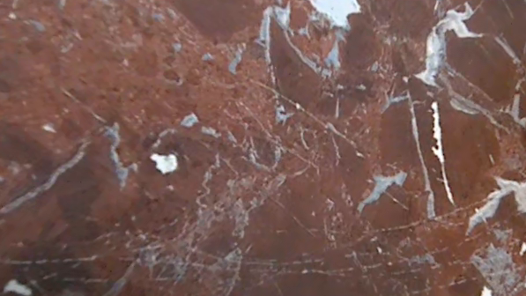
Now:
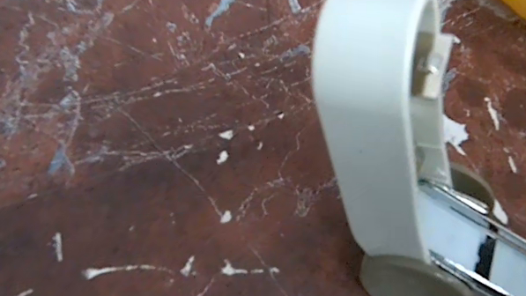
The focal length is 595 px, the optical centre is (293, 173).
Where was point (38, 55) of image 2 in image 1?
[215, 202]
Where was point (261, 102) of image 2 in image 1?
out of view
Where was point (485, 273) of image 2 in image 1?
out of view
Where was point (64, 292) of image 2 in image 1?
out of view
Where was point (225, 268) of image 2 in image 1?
out of view
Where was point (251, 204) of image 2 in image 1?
out of view
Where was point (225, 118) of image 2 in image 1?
out of view
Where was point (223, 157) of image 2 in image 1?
out of view
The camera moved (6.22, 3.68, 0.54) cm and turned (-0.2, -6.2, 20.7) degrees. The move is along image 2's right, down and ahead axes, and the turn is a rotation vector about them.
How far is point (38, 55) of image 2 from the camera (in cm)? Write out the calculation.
Match in image 1: (215, 202)
Lens distortion: small, but non-square pixels can throw off triangulation
Depth by eye ≈ 14.5 cm
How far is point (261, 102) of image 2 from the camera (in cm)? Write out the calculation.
Match in image 1: out of view, so can't triangulate
Depth by eye ≈ 15.8 cm
